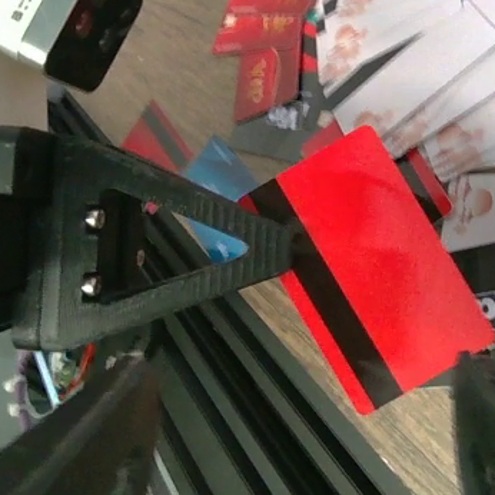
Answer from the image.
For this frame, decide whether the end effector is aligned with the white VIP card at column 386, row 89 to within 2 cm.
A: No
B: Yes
A
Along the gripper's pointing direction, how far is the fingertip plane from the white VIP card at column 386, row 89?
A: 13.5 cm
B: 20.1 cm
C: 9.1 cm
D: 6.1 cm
B
